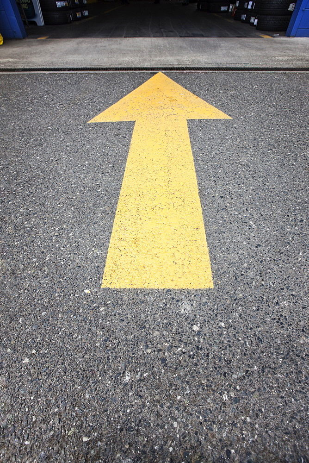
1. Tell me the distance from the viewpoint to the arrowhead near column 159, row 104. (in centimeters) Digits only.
295.0
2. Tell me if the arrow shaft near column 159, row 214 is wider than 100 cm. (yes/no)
No.
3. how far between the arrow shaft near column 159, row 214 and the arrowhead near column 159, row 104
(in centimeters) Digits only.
159.3
